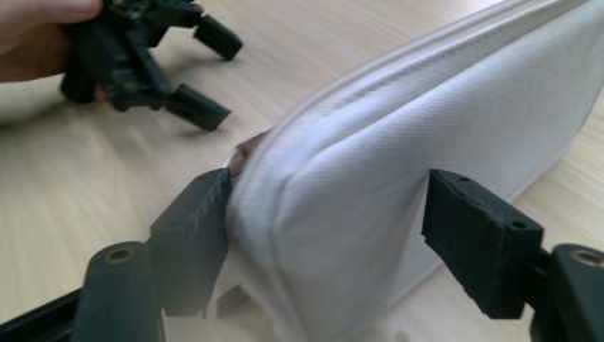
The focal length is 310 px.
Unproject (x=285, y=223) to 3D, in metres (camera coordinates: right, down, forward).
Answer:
(-0.004, 0.013, 0.077)

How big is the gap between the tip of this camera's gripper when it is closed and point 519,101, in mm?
81

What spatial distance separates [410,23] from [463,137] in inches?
10.71

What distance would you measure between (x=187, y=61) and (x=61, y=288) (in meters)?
0.22

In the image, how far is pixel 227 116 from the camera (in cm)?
22.6

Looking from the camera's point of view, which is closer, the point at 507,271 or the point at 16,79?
the point at 507,271

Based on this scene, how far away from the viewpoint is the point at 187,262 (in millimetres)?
66

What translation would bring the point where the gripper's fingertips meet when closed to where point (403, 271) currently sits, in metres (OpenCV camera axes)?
(0.036, 0.038, 0.023)

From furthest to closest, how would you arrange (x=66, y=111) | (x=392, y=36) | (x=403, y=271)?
(x=392, y=36) → (x=66, y=111) → (x=403, y=271)

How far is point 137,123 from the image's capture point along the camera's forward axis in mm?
251

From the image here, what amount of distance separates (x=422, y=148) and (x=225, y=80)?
9.07 inches

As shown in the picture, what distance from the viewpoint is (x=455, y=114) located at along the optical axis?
0.09 metres

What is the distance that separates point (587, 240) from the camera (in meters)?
0.17

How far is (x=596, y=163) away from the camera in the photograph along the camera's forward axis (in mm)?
201

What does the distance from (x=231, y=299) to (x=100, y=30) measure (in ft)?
0.58

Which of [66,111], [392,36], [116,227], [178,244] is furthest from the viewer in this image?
[392,36]

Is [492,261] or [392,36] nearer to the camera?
[492,261]

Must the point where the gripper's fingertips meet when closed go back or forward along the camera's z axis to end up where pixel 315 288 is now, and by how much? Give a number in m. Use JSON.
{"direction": "back", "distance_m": 0.019}

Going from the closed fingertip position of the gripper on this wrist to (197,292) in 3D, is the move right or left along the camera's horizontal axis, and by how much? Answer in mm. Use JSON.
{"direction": "left", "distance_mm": 32}

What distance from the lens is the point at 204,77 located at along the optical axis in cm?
28.5

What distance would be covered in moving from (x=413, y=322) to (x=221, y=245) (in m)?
0.11

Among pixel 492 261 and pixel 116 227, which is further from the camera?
pixel 116 227

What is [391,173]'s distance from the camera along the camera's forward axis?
8.8cm

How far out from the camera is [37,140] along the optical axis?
0.805ft

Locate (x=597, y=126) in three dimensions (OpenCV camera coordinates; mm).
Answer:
(213, -32, 221)

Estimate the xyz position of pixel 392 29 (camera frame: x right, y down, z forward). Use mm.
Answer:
(94, -147, 320)
